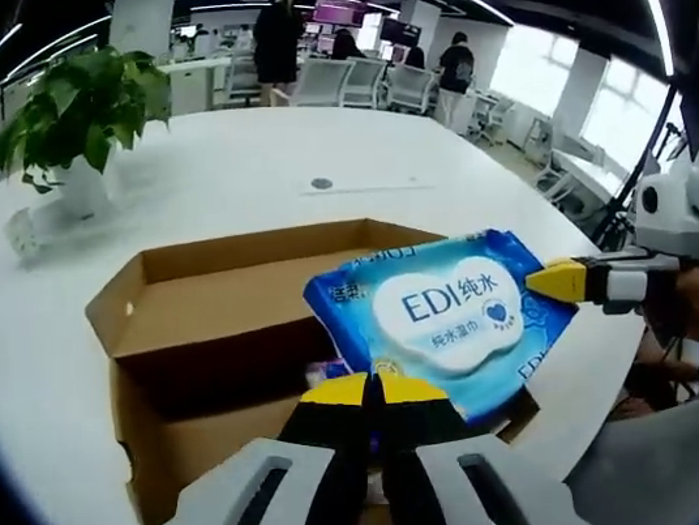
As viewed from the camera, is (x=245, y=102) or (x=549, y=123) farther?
(x=549, y=123)

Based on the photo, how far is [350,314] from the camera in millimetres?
144

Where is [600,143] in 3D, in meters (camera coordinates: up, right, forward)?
(1.918, 4.033, 2.740)

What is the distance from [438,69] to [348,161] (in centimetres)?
337.5

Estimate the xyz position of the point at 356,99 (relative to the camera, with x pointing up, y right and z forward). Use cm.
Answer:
(158.8, 4.1, 237.5)

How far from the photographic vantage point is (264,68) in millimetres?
2005

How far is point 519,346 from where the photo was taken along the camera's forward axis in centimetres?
14.4

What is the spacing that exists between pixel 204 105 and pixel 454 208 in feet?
9.476

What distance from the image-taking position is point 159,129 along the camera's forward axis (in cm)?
63.3

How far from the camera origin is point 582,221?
5.725 ft

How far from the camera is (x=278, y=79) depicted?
2.088 m

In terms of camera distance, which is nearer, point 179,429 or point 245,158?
point 179,429

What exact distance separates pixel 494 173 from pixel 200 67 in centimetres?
284.3

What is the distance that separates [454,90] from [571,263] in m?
3.731

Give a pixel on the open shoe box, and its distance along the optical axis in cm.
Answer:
[197,333], 17.8 cm

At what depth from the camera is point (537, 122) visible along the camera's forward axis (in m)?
3.540

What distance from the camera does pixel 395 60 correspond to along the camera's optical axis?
304.0 centimetres

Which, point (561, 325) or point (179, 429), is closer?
point (561, 325)
